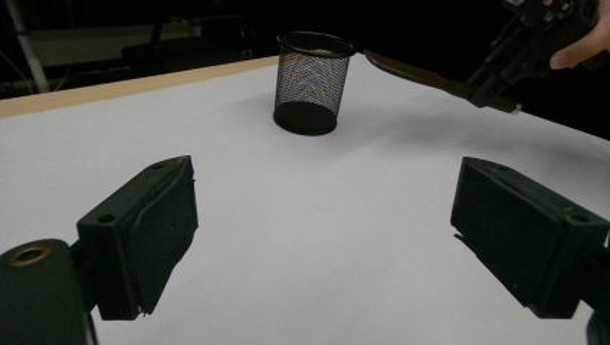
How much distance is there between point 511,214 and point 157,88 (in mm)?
503

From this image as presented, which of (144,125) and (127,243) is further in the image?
(144,125)

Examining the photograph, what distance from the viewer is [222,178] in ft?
0.956

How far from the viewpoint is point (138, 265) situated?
67 millimetres

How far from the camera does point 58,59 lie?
1407 mm

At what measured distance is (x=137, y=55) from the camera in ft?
3.697

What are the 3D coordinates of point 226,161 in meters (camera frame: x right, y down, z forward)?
(-0.077, -0.010, 0.314)

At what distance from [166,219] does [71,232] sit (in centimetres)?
19.5

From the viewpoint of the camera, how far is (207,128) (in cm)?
36.1

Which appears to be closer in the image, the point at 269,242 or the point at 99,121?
the point at 269,242

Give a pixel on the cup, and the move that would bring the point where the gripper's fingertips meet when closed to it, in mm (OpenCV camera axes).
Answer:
(310, 82), offset (-4, -103, 224)

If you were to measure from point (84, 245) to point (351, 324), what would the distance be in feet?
0.559

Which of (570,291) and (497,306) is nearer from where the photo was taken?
(570,291)

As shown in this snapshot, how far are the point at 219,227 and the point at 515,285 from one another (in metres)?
0.204

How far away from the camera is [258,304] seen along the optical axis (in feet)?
0.646

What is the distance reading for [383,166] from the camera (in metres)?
0.346

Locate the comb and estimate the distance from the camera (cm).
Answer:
(417, 74), 36.6 cm

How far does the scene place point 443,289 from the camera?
0.224m

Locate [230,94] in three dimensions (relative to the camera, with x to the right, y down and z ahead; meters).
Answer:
(-0.104, -0.111, 0.445)
